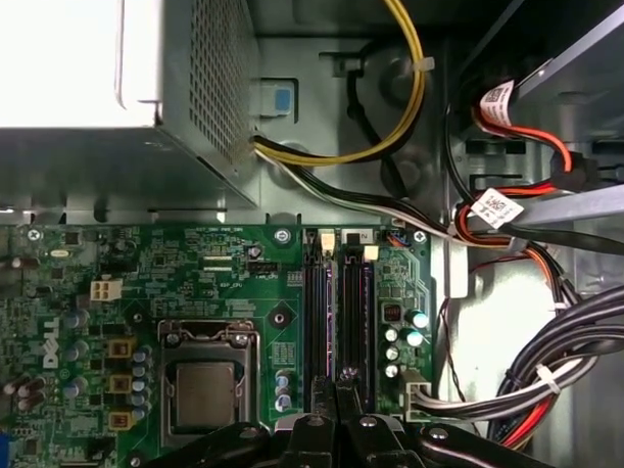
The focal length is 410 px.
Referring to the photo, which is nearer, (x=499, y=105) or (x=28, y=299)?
(x=499, y=105)

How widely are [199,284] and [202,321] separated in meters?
0.019

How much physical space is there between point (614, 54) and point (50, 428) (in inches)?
11.56

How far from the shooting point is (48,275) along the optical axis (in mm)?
215

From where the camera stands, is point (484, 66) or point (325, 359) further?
point (325, 359)

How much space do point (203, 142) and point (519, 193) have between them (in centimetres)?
12.8

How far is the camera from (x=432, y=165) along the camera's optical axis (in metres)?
0.230

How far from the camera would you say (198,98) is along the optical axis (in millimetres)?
102

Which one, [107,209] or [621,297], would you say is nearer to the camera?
[621,297]

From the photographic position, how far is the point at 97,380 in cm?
21.2

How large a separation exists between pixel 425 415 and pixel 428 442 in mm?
98

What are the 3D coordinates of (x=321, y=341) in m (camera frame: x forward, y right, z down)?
(0.211, 0.005, 0.056)

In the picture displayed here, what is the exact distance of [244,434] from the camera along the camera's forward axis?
0.102 metres

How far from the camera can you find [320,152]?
0.753 ft

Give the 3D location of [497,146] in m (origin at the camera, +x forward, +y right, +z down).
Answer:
(0.224, 0.103, -0.048)

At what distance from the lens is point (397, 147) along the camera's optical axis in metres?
0.180

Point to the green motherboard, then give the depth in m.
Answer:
[188, 272], 0.215 m

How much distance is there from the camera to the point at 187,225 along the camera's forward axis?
0.217m
